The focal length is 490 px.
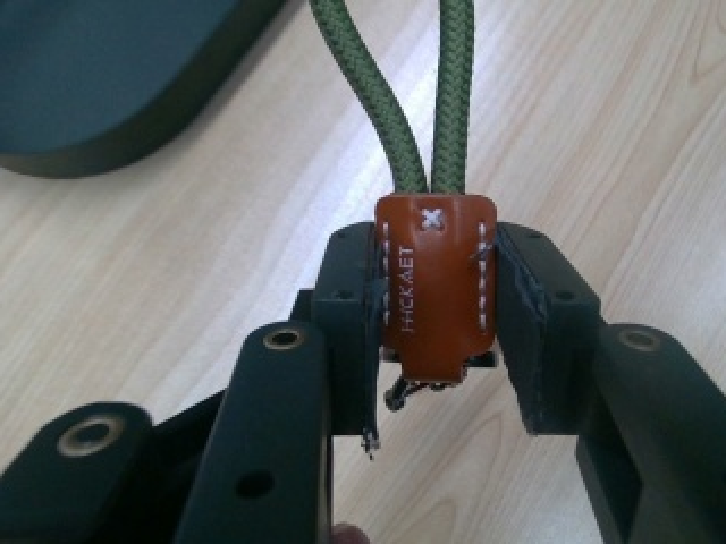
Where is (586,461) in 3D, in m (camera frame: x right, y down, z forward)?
(0.036, 0.030, 0.076)

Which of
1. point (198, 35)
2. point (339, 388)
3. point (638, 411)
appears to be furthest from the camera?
point (198, 35)

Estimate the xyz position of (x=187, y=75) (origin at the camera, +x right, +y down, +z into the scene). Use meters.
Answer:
(-0.073, -0.082, 0.212)

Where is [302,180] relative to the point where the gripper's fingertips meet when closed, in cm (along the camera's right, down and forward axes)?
(-4.0, -3.7, 11.8)

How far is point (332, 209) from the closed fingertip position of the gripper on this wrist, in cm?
12.1

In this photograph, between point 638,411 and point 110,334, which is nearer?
point 638,411

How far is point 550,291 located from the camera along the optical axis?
77 millimetres

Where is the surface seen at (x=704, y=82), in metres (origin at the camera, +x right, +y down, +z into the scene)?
(0.159, -0.088, 0.215)

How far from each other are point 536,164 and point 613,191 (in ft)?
0.120

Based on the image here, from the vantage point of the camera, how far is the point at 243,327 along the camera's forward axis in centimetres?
21.8

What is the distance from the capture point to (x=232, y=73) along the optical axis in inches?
9.29

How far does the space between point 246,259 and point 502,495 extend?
14.7 centimetres

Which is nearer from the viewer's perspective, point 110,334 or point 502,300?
point 502,300

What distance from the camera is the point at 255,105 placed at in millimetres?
232

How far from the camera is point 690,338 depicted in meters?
0.199

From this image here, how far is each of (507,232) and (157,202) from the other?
178mm

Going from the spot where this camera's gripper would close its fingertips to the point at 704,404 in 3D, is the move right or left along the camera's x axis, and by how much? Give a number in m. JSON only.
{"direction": "right", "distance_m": 0.029}

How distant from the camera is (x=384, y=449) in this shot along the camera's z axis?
8.03 inches

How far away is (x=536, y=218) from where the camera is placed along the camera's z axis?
0.213 meters

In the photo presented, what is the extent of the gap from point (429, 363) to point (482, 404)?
11.9 centimetres

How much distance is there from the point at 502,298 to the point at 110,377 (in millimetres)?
188

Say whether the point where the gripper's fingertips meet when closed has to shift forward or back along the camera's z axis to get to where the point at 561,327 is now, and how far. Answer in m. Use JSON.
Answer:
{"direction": "back", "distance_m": 0.032}

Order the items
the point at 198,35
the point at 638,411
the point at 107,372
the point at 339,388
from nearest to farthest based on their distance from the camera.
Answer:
the point at 638,411 → the point at 339,388 → the point at 107,372 → the point at 198,35

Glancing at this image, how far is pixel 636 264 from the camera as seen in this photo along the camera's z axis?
0.675ft

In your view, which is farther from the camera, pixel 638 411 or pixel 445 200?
pixel 445 200

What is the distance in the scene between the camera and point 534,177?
0.216 meters

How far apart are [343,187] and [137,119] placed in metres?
0.088
